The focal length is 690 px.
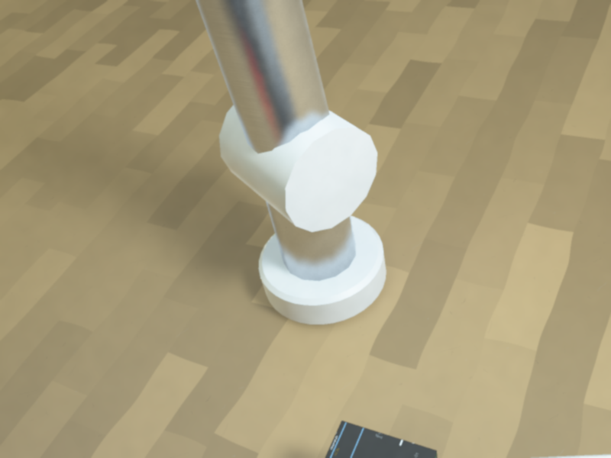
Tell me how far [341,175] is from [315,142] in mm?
45

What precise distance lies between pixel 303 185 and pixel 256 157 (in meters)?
0.04

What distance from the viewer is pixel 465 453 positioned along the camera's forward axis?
50.9 cm

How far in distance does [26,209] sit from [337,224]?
433 mm

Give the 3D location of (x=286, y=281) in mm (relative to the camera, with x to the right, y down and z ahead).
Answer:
(-17, 47, 615)

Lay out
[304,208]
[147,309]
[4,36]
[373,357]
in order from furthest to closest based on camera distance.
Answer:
[4,36]
[147,309]
[373,357]
[304,208]

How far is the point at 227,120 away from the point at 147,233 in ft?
0.80

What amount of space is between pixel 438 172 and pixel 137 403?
384 millimetres

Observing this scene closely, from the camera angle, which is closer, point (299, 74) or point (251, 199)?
point (299, 74)

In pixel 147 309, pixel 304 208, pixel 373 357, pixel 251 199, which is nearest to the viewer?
pixel 304 208

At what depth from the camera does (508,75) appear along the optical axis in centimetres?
84.3

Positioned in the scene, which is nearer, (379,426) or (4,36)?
(379,426)

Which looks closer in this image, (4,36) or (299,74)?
(299,74)

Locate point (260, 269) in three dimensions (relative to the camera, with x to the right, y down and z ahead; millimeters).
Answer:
(-42, 37, 636)

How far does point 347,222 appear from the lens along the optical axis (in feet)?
1.94

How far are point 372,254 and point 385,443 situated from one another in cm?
21.1

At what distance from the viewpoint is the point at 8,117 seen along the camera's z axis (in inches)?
38.68

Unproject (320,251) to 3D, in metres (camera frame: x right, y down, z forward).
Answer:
(0.013, 0.019, 0.585)

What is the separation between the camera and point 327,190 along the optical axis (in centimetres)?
52.5

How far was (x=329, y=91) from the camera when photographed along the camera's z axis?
88.6 cm

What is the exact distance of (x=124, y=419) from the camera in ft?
1.91

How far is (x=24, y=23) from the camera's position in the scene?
3.977 ft

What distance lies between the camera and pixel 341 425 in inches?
18.05
